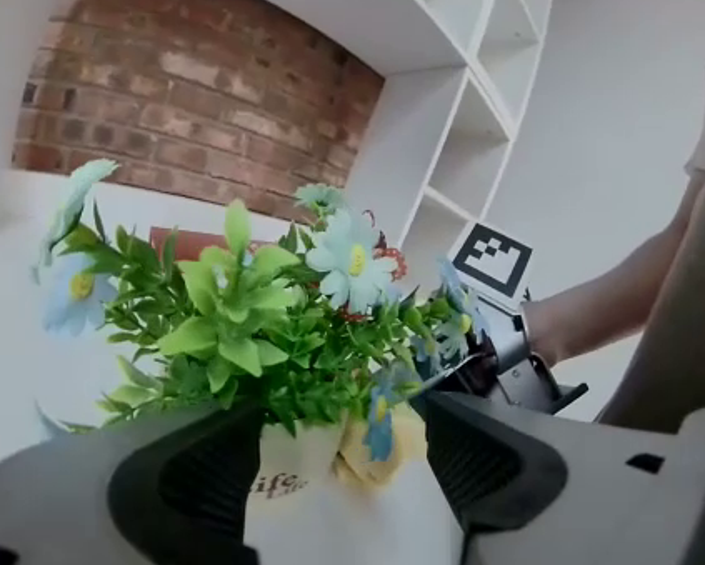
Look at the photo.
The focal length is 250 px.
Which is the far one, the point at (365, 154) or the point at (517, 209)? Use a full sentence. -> Of the point at (365, 154) and the point at (517, 209), the one with the larger depth is the point at (517, 209).
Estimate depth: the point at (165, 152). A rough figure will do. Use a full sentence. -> Relative to the camera, the point at (165, 152) sits at a depth of 407 mm.
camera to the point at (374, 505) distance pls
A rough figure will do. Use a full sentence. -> The point at (374, 505) has a depth from the camera of 152 mm.
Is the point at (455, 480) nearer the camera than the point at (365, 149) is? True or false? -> true
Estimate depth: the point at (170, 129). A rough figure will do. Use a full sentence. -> The estimated depth of the point at (170, 129) from the camera is 391 mm.
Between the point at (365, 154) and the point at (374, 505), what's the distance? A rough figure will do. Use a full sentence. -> The distance from the point at (365, 154) to the point at (374, 505) is 625 mm.
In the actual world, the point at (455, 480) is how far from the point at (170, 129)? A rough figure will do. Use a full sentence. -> Taking depth into account, the point at (455, 480) and the point at (170, 129) are 638 mm apart.
